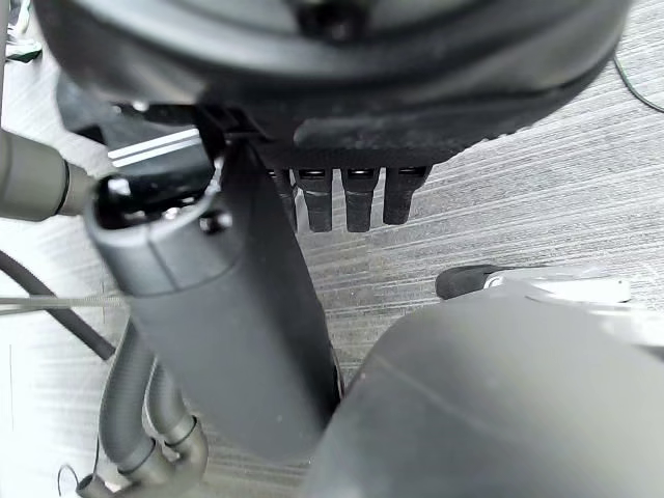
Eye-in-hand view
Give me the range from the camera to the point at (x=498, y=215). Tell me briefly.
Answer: About 21.7 in from the camera.
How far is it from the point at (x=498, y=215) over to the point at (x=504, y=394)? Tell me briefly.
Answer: 21.2 in or so.
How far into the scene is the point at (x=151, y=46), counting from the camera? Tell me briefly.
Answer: Around 1.5 in.
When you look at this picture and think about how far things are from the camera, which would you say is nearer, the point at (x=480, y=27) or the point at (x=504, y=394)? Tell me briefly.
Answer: The point at (x=480, y=27) is closest.
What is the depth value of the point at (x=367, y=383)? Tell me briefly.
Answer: Approximately 3.7 in.
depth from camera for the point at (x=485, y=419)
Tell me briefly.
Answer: About 3.1 in.
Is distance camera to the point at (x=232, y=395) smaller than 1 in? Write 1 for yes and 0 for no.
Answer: 0
